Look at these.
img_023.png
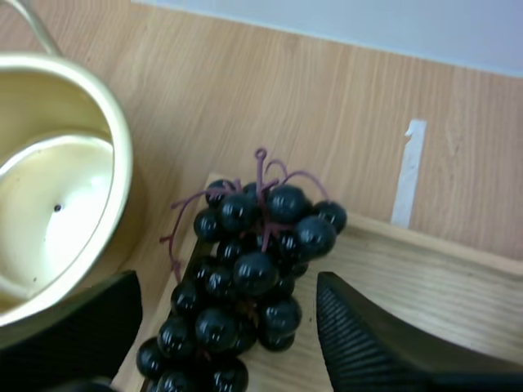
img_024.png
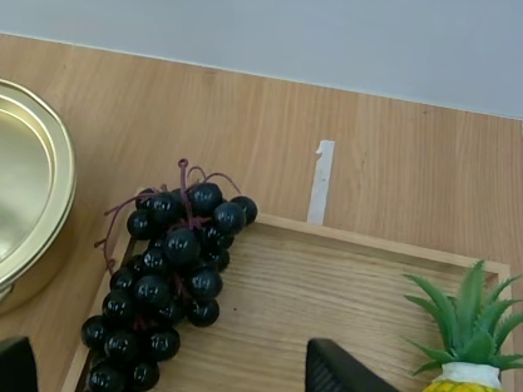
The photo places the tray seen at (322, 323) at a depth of 319 mm.
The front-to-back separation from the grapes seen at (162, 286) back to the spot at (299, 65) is 153 mm.
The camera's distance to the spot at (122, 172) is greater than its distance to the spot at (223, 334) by 70 mm.
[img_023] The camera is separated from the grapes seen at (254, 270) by 144 mm.
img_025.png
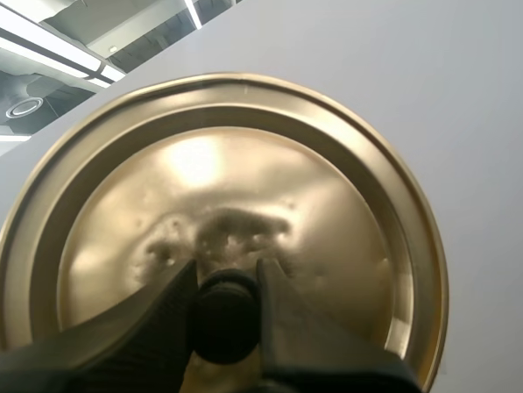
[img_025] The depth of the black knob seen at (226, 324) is 109 mm.
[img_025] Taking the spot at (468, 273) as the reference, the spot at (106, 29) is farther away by 894 mm.
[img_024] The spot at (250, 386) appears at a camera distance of 295 mm.
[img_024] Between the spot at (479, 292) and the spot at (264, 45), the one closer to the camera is the spot at (479, 292).
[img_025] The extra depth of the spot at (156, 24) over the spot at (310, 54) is 857 mm.
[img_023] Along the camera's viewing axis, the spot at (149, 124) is 250 mm out.
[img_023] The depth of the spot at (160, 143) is 244 mm.
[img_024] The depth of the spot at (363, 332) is 317 mm.
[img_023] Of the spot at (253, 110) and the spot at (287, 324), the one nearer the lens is the spot at (287, 324).
